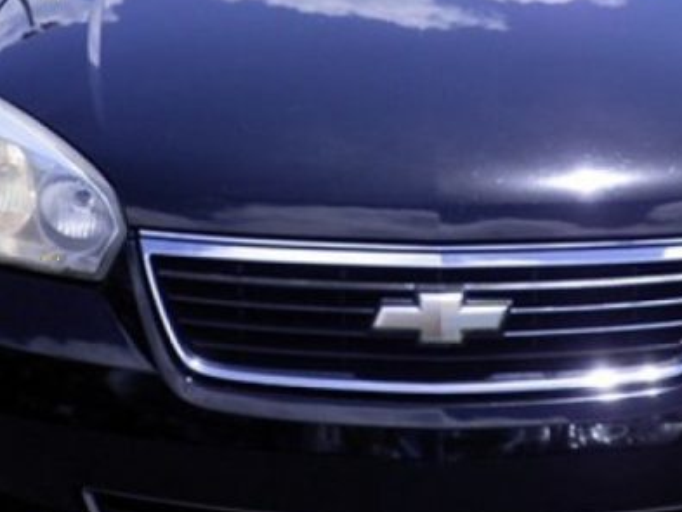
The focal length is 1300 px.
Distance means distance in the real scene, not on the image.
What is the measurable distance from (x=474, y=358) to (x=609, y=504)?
0.31 metres

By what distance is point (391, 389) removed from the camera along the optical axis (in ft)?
6.52

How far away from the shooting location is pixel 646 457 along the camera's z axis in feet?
6.50

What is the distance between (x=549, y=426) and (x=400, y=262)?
1.09ft

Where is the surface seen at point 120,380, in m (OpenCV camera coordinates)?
(-0.34, 0.19, 2.01)

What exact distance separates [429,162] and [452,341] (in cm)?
29

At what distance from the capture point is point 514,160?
2068 mm

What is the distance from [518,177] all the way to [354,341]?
36 cm

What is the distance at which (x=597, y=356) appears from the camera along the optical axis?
2006 millimetres

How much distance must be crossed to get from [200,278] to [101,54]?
1.98 ft

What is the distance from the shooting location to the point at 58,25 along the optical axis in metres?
2.55

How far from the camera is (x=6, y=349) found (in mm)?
2075

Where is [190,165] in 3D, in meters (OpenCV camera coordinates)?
(-0.24, -0.14, 2.08)

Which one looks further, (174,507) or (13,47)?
(13,47)

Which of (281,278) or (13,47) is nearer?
(281,278)

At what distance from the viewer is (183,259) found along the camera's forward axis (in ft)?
6.62

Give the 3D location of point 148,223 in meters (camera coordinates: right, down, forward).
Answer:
(-0.30, -0.05, 2.04)

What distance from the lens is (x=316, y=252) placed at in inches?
78.0

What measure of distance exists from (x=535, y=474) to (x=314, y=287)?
0.44 metres

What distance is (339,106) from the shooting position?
2.19 meters

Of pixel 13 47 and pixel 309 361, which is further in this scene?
pixel 13 47
